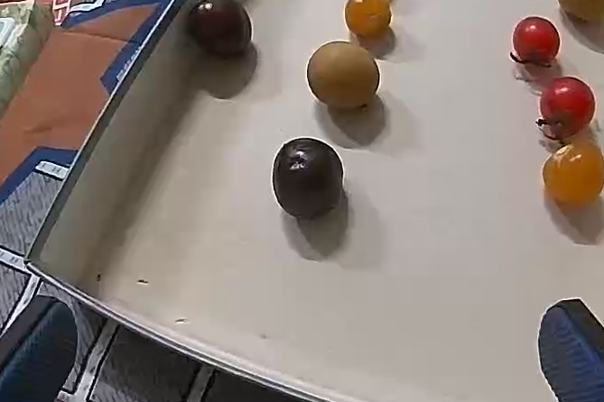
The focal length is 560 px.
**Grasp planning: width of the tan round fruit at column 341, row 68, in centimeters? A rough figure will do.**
3

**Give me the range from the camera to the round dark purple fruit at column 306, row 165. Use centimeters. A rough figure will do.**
19

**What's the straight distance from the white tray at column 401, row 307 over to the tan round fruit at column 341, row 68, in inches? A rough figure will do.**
3

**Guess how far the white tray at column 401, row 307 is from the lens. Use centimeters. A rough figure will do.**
18

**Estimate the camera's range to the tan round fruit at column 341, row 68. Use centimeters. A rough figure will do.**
20

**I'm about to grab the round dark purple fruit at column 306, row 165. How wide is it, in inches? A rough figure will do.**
1

